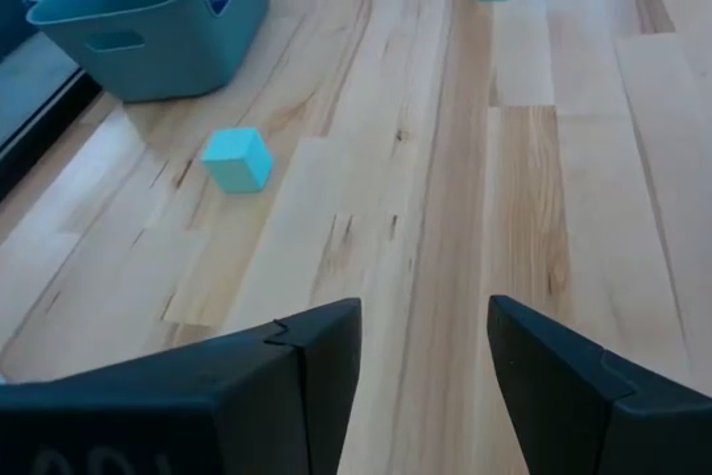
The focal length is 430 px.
[request] Would the gripper have to move left or right to meet the little cyan cube?
[reply] left
[request] How much distance separates the camera from the little cyan cube? Roughly is fine.
[reply] about 0.26 meters
[request] Relative to my fingertips, how far to the side is the teal bin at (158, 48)? Roughly is fine.
[reply] left 0.18 meters
[request] What distance along the pointing axis separates the jaws from the teal bin? Roughly is fine.
[reply] about 0.25 meters
